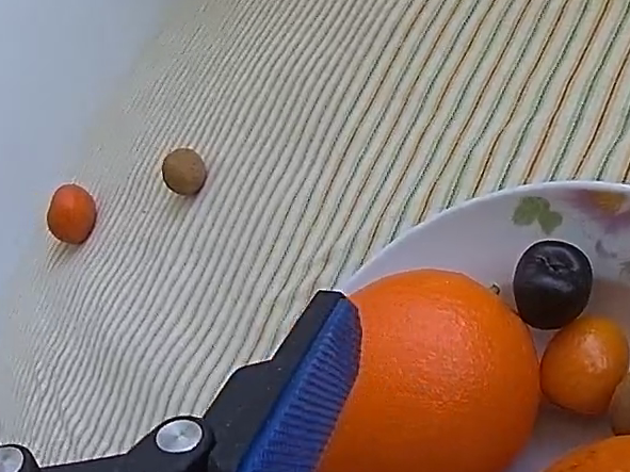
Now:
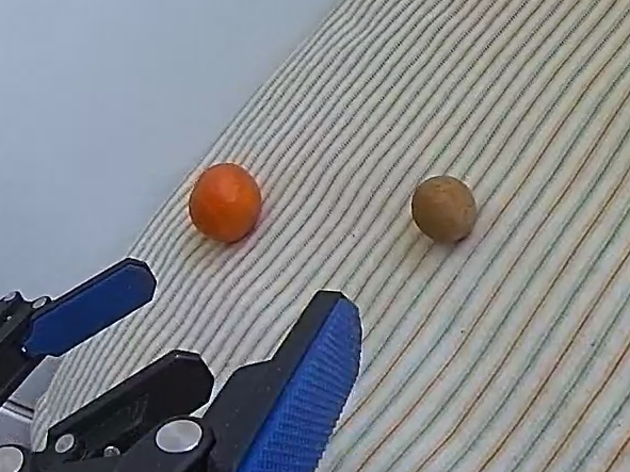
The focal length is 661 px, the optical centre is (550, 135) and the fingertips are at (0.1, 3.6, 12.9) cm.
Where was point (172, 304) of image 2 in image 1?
[45, 299]
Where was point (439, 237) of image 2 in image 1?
[183, 192]
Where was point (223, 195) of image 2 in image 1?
[67, 206]
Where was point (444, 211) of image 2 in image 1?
[176, 171]
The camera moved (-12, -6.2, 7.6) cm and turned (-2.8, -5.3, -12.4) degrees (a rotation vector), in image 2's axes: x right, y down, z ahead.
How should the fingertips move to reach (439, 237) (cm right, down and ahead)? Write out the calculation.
Match in image 1: (183, 192)
Lens distortion: too large to triangulate
Depth by eye ≈ 24.0 cm
Right of the camera = (x - centre x) × depth / focal length = (439 - 550) × 24.0 / 661 = -4.0 cm
Down from the camera = (y - centre y) × depth / focal length = (237 - 135) × 24.0 / 661 = 3.7 cm
Offset = (right, down, depth) - fingertips = (-4.0, 3.7, 24.0) - (0.1, 3.6, 12.9) = (-4.1, 0.1, 11.1) cm
Between the fingers? no
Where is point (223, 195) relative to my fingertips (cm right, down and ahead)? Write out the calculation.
Match in image 1: (67, 206)
Lens distortion: too large to triangulate
Depth by eye ≈ 28.0 cm
Right of the camera ≈ -15.2 cm
Down from the camera ≈ 2.8 cm
Offset = (right, down, depth) - fingertips = (-15.2, 2.8, 28.0) - (0.1, 3.6, 12.9) = (-15.3, -0.8, 15.1) cm
Between the fingers? no
